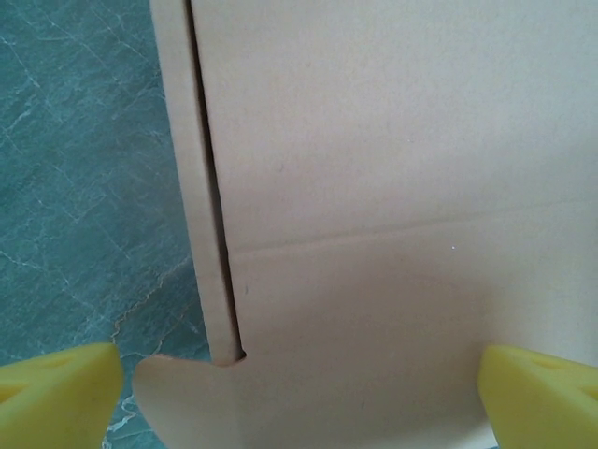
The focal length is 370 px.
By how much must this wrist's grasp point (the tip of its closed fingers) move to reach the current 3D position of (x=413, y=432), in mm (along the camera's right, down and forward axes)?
(30, 19, 1)

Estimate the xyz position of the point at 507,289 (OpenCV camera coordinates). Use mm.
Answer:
(55, 16, 93)

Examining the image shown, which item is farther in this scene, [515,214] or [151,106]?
[151,106]

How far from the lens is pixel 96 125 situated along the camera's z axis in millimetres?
117

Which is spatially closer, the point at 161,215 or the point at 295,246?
the point at 295,246

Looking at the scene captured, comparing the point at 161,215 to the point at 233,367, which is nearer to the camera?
the point at 233,367

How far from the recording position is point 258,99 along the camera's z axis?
0.082 meters

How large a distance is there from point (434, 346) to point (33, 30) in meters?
0.149

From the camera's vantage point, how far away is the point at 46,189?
0.116m

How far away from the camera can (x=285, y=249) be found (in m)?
0.086

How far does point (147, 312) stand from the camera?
122mm

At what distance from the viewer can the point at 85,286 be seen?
11.9cm

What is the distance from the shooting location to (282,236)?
86mm

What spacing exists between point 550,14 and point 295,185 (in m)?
0.074

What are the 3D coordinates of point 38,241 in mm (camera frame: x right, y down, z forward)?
(-82, 5, 116)

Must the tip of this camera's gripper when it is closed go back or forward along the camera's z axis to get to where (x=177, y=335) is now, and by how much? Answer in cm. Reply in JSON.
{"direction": "forward", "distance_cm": 3.0}

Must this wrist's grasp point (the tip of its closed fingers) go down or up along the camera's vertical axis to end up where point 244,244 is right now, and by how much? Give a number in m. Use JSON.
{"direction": "up", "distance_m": 0.030}

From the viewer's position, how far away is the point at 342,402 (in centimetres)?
9.2

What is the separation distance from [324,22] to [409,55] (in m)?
0.021

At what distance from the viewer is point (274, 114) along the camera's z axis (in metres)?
0.082

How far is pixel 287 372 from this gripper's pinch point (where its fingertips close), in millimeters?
5

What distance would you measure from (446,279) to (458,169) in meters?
0.027

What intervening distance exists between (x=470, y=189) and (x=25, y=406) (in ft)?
0.334

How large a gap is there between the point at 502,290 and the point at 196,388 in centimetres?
8.2

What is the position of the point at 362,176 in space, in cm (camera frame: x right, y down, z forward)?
(1.6, -1.1, 8.6)
